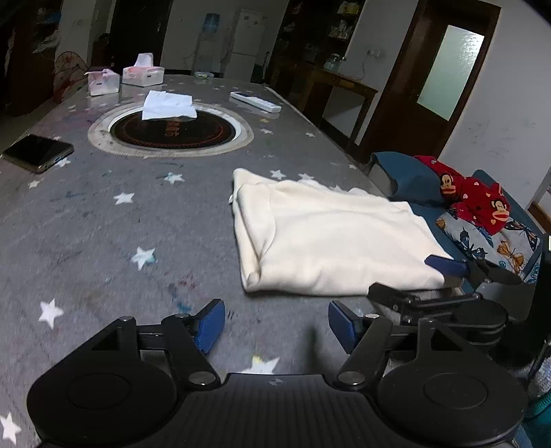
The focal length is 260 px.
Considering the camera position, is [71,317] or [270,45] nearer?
[71,317]

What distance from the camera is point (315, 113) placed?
9.713 ft

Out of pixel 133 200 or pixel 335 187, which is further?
pixel 335 187

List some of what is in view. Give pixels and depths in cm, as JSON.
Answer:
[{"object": "grey star-print desk", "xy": [103, 220], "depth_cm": 20.6}, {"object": "white cloth", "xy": [168, 105], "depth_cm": 47.1}]

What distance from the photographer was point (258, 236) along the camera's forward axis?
0.222 meters

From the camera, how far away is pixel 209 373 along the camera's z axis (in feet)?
0.208

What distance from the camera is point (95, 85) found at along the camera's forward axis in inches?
17.90

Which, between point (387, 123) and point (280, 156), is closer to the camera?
point (280, 156)

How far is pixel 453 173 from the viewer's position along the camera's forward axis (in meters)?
1.183

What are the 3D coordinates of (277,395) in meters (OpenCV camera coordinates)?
(0.000, 0.037, 0.054)

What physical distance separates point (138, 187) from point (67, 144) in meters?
0.178

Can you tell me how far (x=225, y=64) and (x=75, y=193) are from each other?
447.8cm

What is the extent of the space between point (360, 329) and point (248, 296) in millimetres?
110

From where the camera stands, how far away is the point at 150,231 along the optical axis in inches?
8.49

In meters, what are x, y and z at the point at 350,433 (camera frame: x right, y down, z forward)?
(0.015, 0.040, 0.041)

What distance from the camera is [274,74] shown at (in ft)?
7.570

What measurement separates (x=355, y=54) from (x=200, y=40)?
282.1 cm

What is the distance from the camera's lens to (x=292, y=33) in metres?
3.264
